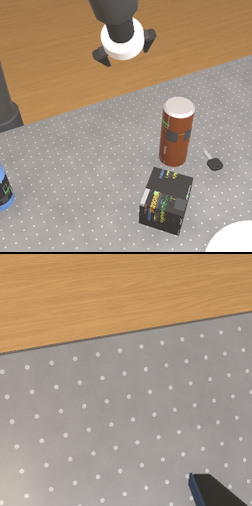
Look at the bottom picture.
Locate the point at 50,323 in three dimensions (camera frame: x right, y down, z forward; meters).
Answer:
(-0.188, -0.139, 0.965)

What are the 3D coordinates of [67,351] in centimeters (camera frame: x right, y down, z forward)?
(-4.0, -1.9, 26.7)

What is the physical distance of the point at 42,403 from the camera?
259 mm

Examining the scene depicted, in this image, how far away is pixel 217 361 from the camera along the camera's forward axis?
30.7 centimetres

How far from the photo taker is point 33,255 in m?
0.96

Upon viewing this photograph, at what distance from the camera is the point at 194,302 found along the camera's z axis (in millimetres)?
1106

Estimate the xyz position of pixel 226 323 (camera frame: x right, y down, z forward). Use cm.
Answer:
(7.6, -4.4, 31.0)

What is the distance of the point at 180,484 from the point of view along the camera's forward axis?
293mm

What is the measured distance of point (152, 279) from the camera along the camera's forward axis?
3.492 feet

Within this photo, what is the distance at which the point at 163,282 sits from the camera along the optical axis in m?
1.07

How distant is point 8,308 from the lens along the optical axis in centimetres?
93.1

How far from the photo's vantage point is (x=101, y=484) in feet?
0.89
